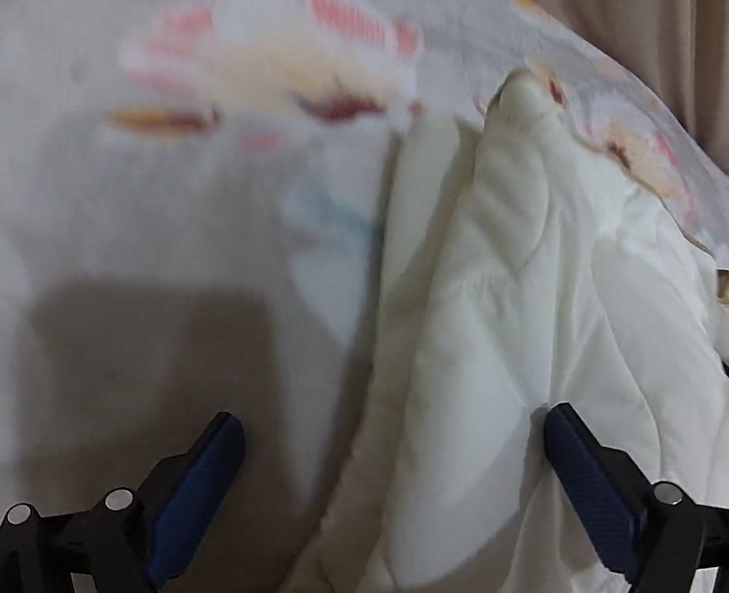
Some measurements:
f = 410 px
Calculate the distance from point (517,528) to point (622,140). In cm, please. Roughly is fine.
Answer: approx 37cm
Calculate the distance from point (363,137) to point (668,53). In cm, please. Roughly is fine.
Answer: approx 46cm
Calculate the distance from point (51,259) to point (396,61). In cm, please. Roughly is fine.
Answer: approx 23cm
